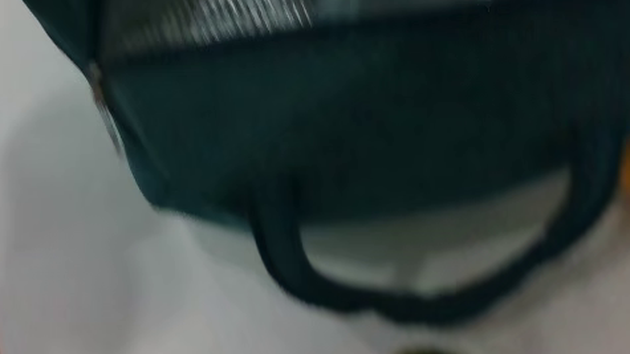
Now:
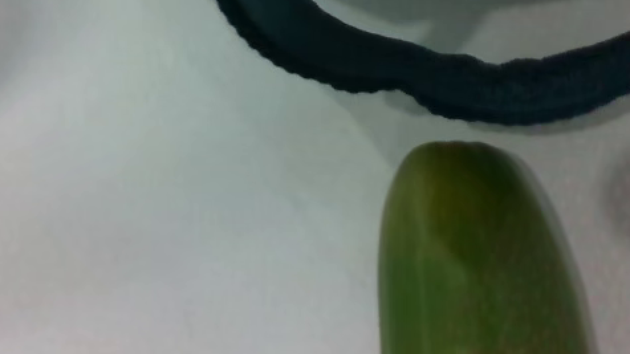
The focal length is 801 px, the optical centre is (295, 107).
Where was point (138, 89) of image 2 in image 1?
[217, 335]
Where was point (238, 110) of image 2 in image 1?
[282, 340]
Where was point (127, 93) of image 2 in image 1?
[210, 339]
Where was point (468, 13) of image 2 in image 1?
[417, 259]
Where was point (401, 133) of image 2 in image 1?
[388, 341]
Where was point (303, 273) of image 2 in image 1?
out of view
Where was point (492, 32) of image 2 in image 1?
[433, 269]
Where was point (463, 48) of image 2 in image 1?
[417, 281]
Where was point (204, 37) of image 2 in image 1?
[256, 295]
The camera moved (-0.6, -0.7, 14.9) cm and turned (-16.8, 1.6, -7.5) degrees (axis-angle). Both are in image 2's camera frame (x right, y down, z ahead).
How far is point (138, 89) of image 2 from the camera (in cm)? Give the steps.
In image 1: (217, 335)
Lens distortion: small
Corrected for the turn = (217, 335) rotated by (16.8, -1.6, 7.5) degrees = (184, 82)
Disparity in x = 184 - 138 = 46 px
Pixels from centre = 184 - 295 = -111 px
Depth = (focal length × move right - pixels from centre × move ahead) / disparity = (801 × (-0.6) - (-111) × 14.9) / 46 = (-480.6 - (-1653.9)) / 46 = 1173.3 / 46 = 25.5 cm
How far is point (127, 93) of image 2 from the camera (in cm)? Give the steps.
In image 1: (210, 339)
Lens distortion: small
Corrected for the turn = (210, 339) rotated by (16.8, -1.6, 7.5) degrees = (177, 85)
Disparity in x = 177 - 127 = 50 px
Pixels from centre = 177 - 295 = -118 px
Depth = (focal length × move right - pixels from centre × move ahead) / disparity = (801 × (-0.6) - (-118) × 14.9) / 50 = (-480.6 - (-1758.2)) / 50 = 1277.6 / 50 = 25.6 cm
